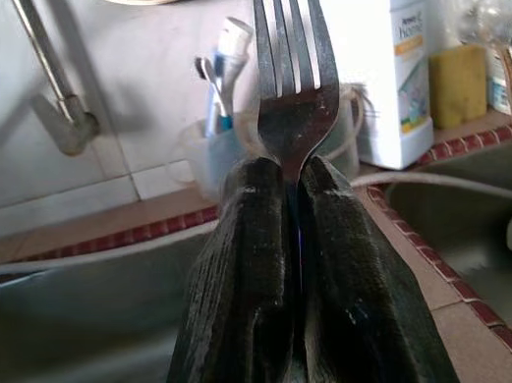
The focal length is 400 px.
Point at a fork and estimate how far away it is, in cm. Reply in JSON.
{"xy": [295, 122], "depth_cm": 10.6}
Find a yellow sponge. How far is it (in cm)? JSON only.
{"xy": [459, 68], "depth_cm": 46.1}
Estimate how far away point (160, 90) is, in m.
0.45
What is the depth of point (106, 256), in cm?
40.3
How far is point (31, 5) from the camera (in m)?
0.38
